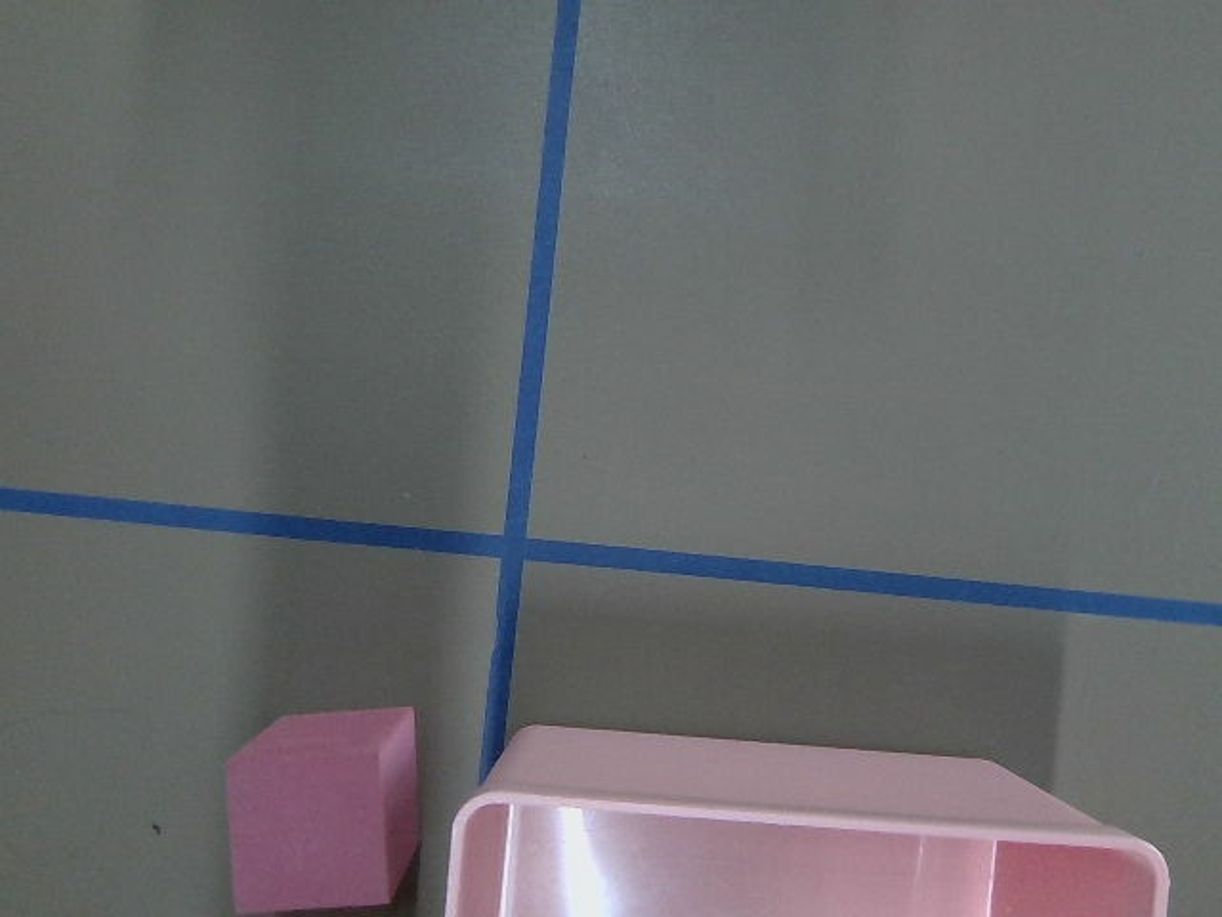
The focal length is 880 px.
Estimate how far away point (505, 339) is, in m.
0.40
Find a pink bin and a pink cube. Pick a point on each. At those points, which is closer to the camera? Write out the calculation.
Pink bin: at (766, 820), depth ≈ 29.8 cm
Pink cube: at (325, 805), depth ≈ 33.8 cm
Comparison: 29.8 < 33.8
Answer: pink bin
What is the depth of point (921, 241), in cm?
40.0
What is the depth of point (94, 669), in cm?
39.8
